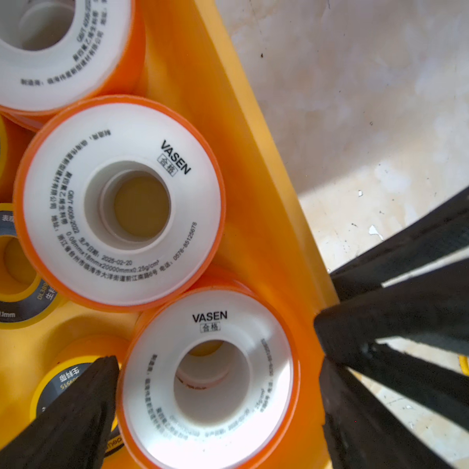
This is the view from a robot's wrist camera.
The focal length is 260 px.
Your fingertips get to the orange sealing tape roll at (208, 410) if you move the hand 2 mm left, 17 mm down and 2 mm back.
